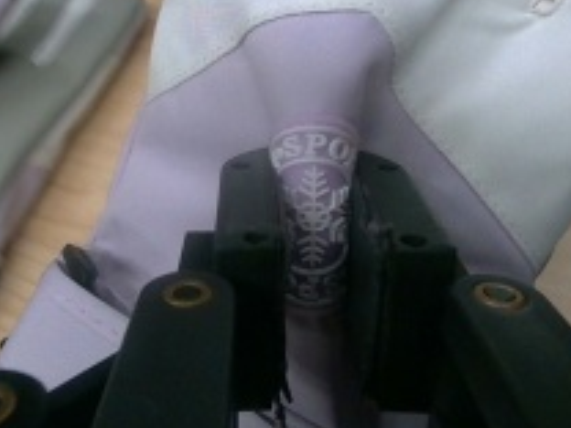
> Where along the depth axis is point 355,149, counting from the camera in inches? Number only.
4.1
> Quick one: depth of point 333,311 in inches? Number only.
3.8
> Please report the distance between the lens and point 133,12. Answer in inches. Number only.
10.6
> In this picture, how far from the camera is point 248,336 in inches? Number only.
3.1
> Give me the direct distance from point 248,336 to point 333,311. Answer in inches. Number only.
0.8
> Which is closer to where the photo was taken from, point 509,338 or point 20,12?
point 509,338
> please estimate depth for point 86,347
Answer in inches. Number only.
5.8
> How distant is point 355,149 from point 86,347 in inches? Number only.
3.4
